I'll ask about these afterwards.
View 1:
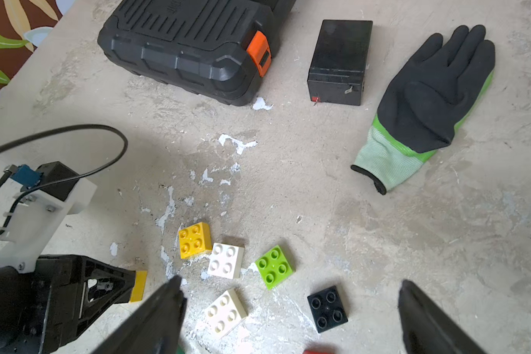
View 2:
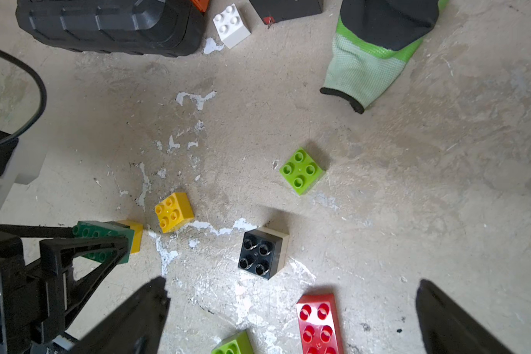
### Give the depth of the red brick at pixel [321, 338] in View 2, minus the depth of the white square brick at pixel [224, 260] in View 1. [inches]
-3.0

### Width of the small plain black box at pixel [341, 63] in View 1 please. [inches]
2.7

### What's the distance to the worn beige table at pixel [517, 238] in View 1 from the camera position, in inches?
10.4

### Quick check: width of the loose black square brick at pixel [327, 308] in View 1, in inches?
1.3

